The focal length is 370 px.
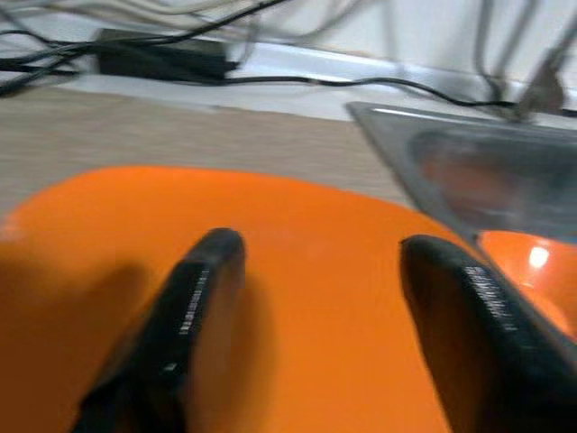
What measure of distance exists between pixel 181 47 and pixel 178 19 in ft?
0.136

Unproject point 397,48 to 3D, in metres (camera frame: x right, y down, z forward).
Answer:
(0.138, -0.221, 0.477)

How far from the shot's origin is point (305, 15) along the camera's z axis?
43.3 centimetres

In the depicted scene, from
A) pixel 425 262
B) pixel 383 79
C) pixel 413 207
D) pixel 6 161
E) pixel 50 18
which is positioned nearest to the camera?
pixel 425 262

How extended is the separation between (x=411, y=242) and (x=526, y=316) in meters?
0.036

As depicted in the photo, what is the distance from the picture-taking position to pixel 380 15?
0.448 m

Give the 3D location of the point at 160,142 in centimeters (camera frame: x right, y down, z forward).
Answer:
(-9.9, -5.5, 27.5)

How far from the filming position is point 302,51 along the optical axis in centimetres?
45.4

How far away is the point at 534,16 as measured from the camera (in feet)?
1.560

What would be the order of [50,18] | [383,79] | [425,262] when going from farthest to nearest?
[383,79] → [50,18] → [425,262]

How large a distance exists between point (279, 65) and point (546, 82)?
327mm

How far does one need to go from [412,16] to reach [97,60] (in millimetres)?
369

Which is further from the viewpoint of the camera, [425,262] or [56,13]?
[56,13]

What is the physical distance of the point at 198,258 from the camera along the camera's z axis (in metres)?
0.079

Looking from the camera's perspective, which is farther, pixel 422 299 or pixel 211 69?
pixel 211 69

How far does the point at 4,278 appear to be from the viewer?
0.141 m

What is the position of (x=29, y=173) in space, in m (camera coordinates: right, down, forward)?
(-0.157, -0.026, 0.217)

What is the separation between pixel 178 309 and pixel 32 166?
0.217 metres

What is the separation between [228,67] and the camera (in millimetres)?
401

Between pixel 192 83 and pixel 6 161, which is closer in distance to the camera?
pixel 6 161

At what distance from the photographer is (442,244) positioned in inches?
3.40

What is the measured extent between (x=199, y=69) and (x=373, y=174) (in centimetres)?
22.6

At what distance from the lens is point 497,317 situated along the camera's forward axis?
0.063 metres
